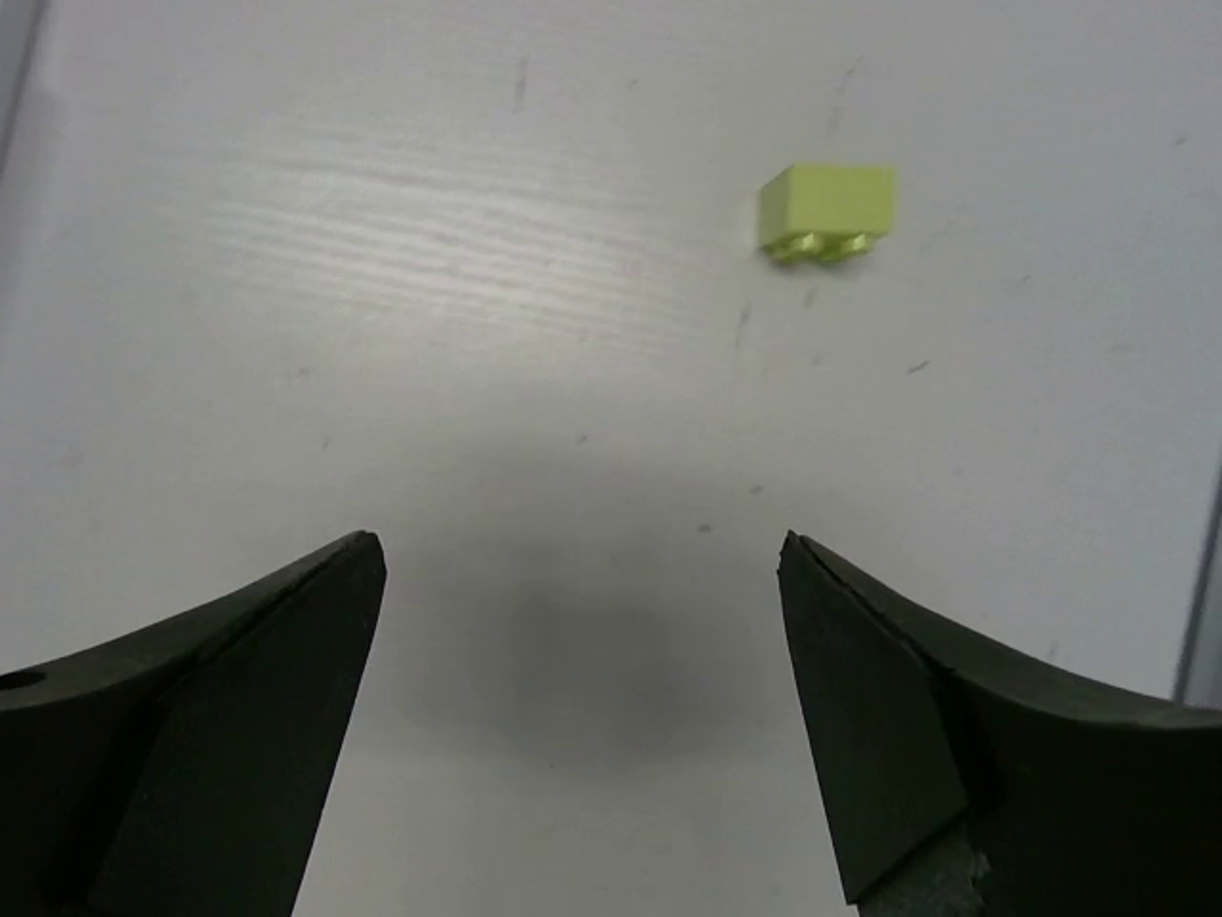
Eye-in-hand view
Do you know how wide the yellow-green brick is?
41 mm
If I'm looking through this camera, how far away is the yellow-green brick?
215 mm
